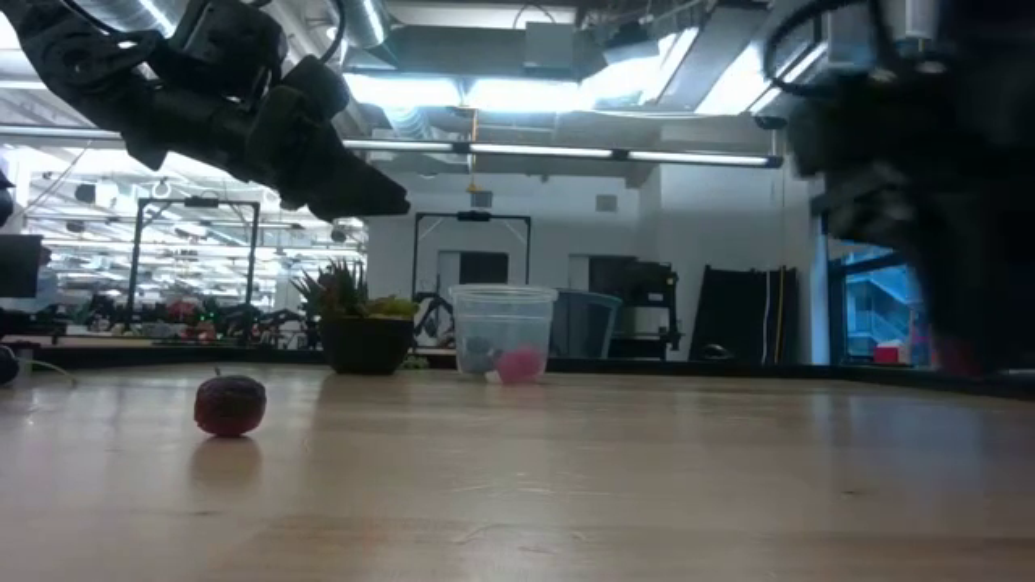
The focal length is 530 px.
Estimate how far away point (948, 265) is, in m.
0.245
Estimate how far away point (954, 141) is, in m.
0.223
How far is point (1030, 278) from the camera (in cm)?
20.9
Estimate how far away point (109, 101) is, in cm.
39.6
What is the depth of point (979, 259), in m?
0.213
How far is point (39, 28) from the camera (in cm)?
38.8
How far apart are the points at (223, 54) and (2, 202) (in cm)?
20.7
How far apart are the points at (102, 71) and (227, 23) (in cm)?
9.6
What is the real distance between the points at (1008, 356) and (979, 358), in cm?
1.0
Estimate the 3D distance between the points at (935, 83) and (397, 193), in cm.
33.9
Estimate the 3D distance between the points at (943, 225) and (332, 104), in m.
0.435
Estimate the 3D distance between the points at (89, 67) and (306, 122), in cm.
15.9
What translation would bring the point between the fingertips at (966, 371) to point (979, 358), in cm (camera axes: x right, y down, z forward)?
-0.5, -0.7, -1.2
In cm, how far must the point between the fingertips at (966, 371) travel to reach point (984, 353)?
1.6
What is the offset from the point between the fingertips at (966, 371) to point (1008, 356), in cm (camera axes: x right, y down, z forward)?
0.5, -0.8, -1.4
